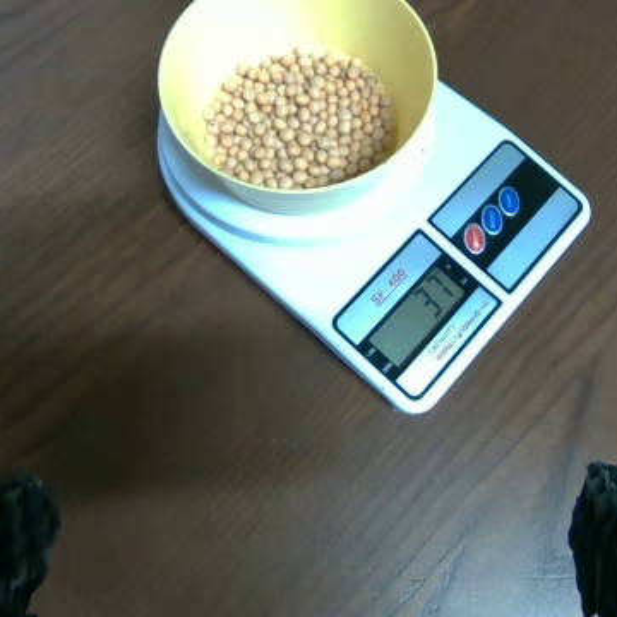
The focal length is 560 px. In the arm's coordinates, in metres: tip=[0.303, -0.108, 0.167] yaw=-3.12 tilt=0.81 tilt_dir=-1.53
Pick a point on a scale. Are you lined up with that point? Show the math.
Scale: pixel (403, 271)
Going straight down, the gripper lands at: (322, 512)
Offset right in the image ≈ 0.038 m
Offset up in the image ≈ 0.111 m
Image right, in the arm's axes = (cos(yaw), sin(yaw)) = (cos(-3.12), sin(-3.12)) = (-1.000, -0.022)
Image up, in the arm's axes = (-sin(yaw), cos(yaw)) = (0.022, -1.000)
Move = offset right × image right + offset up × image up = 0.038 × (-1.000, -0.022) + 0.111 × (0.022, -1.000) = (-0.036, -0.112) m
Goal = tip + move = (0.303, -0.108) + (-0.036, -0.112) = (0.267, -0.220) m
Distance to move = √((-0.036)² + (-0.112)²) = 0.118 m
Lined up (within 0.02 m)? 0.118 ≥ 0.02, so no
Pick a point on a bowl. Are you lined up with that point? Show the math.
Bowl: pixel (228, 33)
Going straight down, the gripper lands at: (322, 512)
Offset right in the image ≈ -0.045 m
Offset up in the image ≈ 0.214 m
Image right, in the arm's axes = (cos(yaw), sin(yaw)) = (cos(-3.12), sin(-3.12)) = (-1.000, -0.022)
Image up, in the arm's axes = (-sin(yaw), cos(yaw)) = (0.022, -1.000)
Move = offset right × image right + offset up × image up = -0.045 × (-1.000, -0.022) + 0.214 × (0.022, -1.000) = (0.050, -0.213) m
Goal = tip + move = (0.303, -0.108) + (0.050, -0.213) = (0.353, -0.321) m
Distance to move = √(0.050² + (-0.213)²) = 0.219 m
Lined up (within 0.02 m)? 0.219 ≥ 0.02, so no
